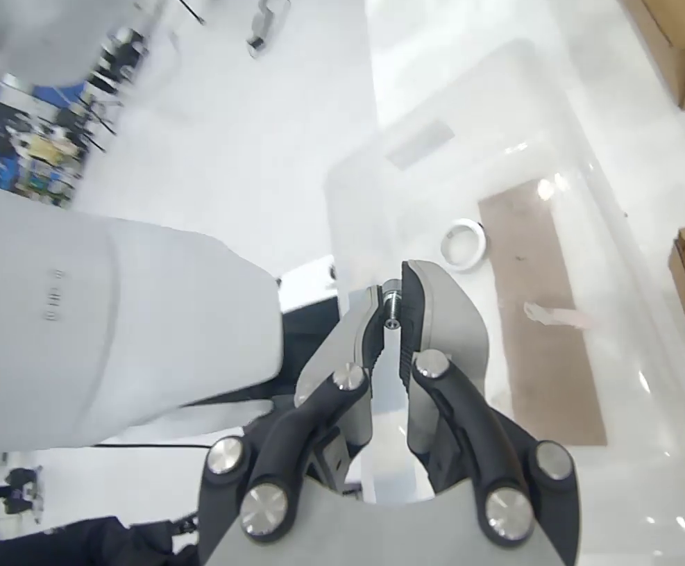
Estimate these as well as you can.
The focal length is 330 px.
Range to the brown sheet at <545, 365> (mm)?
About 242 millimetres.
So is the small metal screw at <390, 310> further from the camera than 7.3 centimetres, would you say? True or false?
true
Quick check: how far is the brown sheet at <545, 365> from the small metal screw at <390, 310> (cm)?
My estimate is 19.6 centimetres.
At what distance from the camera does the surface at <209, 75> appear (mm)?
2752 millimetres or so.
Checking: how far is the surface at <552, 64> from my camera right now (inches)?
10.8 inches or so.
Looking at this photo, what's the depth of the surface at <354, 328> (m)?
The depth is 0.106 metres.
